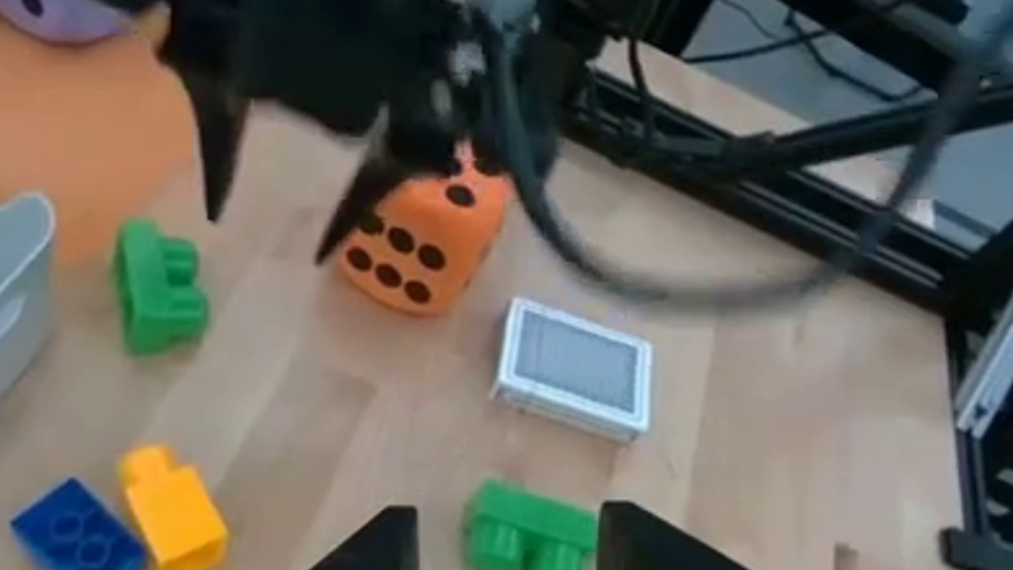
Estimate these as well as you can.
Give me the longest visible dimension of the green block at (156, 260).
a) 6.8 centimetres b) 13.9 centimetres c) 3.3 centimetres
a) 6.8 centimetres
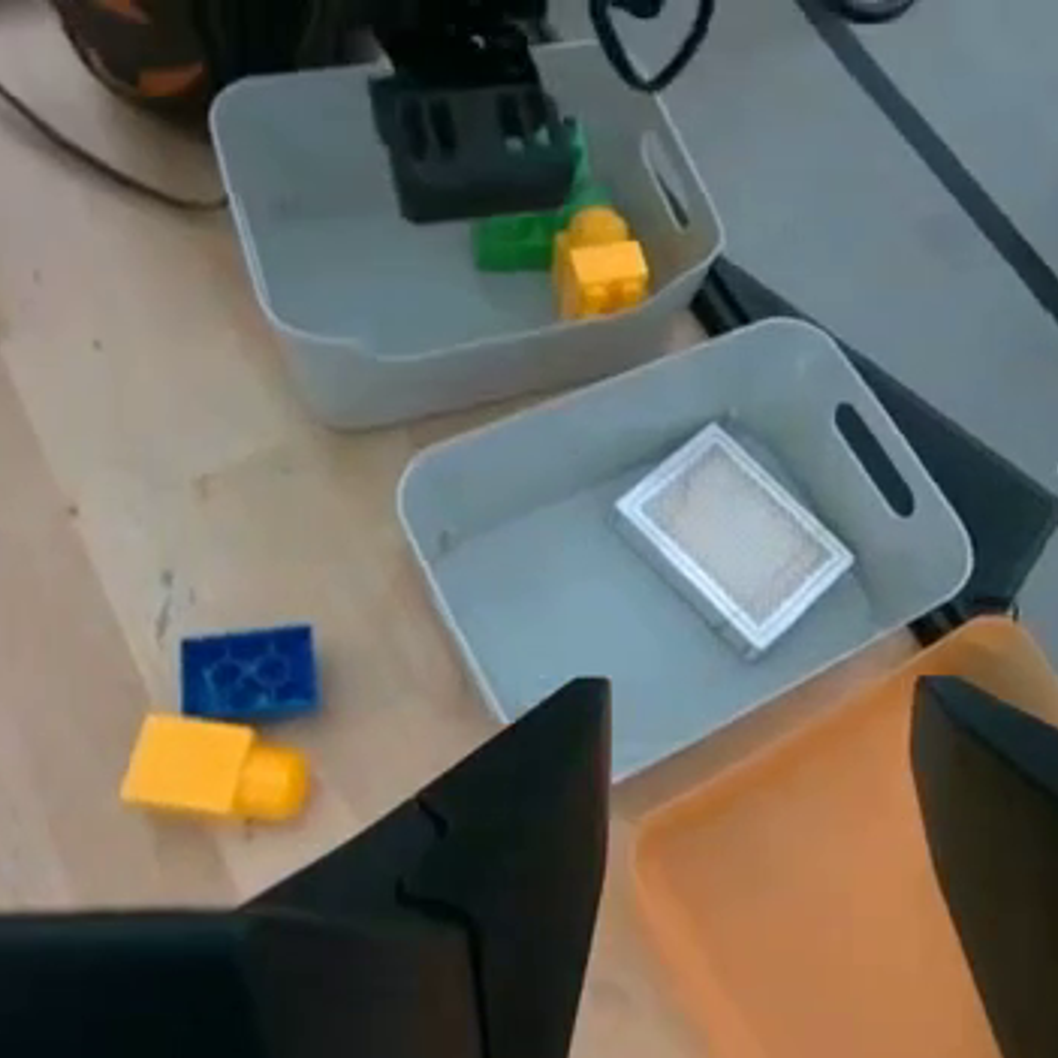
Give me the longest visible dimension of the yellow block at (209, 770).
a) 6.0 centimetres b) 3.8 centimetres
a) 6.0 centimetres
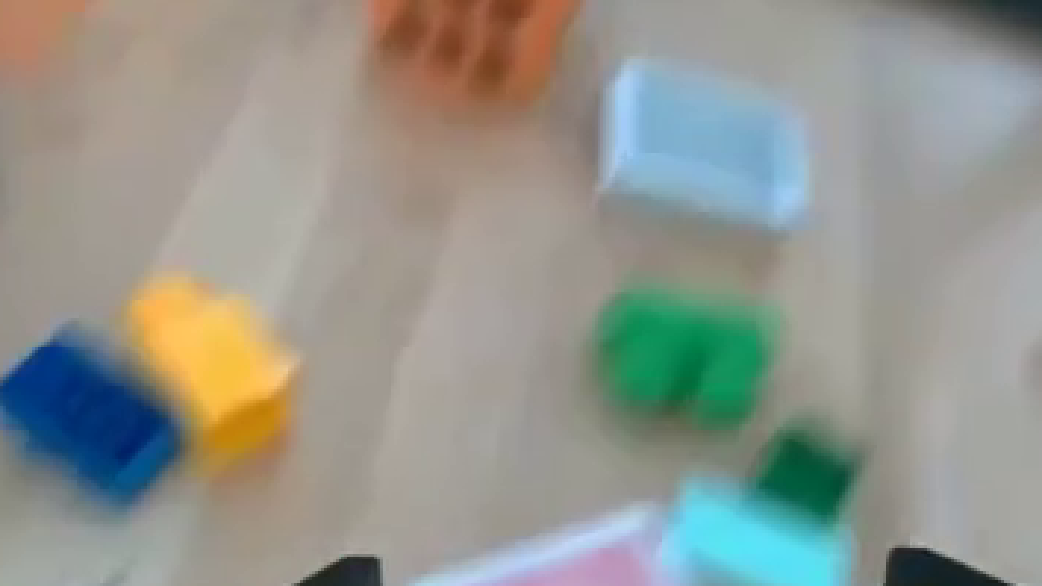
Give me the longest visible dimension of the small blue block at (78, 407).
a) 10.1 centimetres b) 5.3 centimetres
b) 5.3 centimetres
